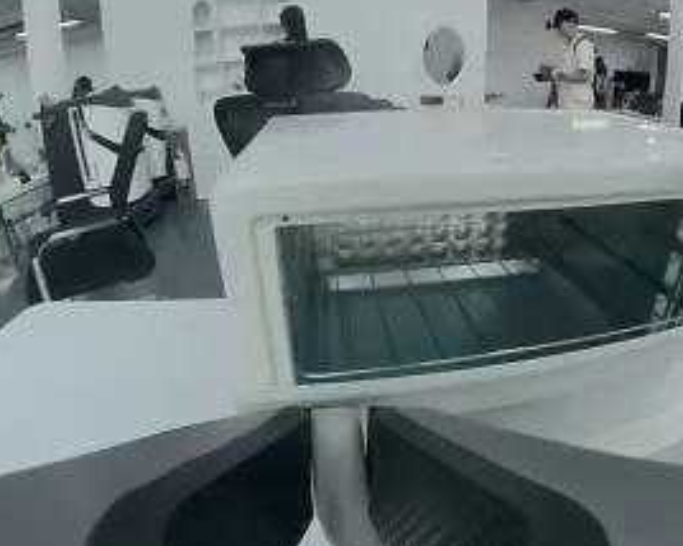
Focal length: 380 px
**Question:** Need to know the nearer one: the spot at (475, 169) or the spot at (34, 419). Answer in a sentence.
**Answer:** From the camera's viewpoint, the closer of the spot at (475, 169) and the spot at (34, 419) is the spot at (475, 169).

**Question:** Need to know the nearer one: the spot at (363, 307) or the spot at (309, 218). Answer in a sentence.
**Answer:** From the camera's viewpoint, the closer of the spot at (363, 307) and the spot at (309, 218) is the spot at (309, 218).

**Question:** Need to know the nearer one: the spot at (44, 103) or the spot at (70, 14). Answer in a sentence.
**Answer:** From the camera's viewpoint, the closer of the spot at (44, 103) and the spot at (70, 14) is the spot at (44, 103).

**Question:** depth from camera for the spot at (1, 302)
Answer in a sentence.
**Answer:** The distance between the lens and the spot at (1, 302) is 2288 millimetres.

